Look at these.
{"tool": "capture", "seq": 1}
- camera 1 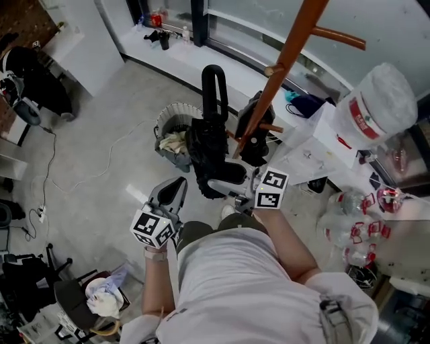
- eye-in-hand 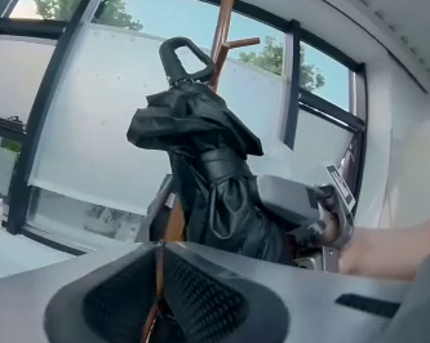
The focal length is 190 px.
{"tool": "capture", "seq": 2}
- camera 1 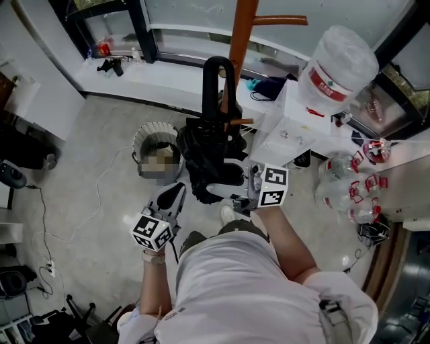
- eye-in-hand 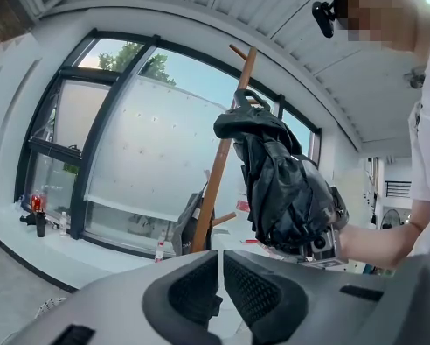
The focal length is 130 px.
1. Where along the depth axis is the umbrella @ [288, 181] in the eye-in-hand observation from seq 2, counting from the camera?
The photo places the umbrella @ [288, 181] in the eye-in-hand observation from seq 2 at a depth of 11.2 centimetres.
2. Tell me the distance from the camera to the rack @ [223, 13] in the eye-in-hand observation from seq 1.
In camera coordinates, the rack @ [223, 13] in the eye-in-hand observation from seq 1 has a depth of 39.5 centimetres.
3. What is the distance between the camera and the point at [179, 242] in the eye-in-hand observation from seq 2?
The distance between the camera and the point at [179, 242] in the eye-in-hand observation from seq 2 comes out to 31.6 centimetres.
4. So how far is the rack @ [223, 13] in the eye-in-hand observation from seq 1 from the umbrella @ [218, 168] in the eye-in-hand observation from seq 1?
A string stretched from the rack @ [223, 13] in the eye-in-hand observation from seq 1 to the umbrella @ [218, 168] in the eye-in-hand observation from seq 1 would measure 44.8 centimetres.
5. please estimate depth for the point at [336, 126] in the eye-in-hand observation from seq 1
The range from the camera to the point at [336, 126] in the eye-in-hand observation from seq 1 is 158.9 centimetres.
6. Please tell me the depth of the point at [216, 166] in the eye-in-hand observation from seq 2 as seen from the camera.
The distance between the camera and the point at [216, 166] in the eye-in-hand observation from seq 2 comes out to 36.2 centimetres.
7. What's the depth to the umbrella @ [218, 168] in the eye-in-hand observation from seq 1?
The distance between the camera and the umbrella @ [218, 168] in the eye-in-hand observation from seq 1 comes out to 15.3 centimetres.
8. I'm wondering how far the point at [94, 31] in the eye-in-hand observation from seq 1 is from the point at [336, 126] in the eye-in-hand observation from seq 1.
A straight line from the point at [336, 126] in the eye-in-hand observation from seq 1 to the point at [94, 31] in the eye-in-hand observation from seq 1 would be 205.2 centimetres long.
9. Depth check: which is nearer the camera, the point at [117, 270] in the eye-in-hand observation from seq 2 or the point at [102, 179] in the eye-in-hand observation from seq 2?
Weighing the point at [117, 270] in the eye-in-hand observation from seq 2 against the point at [102, 179] in the eye-in-hand observation from seq 2 for camera distance, the nearer is the point at [117, 270] in the eye-in-hand observation from seq 2.
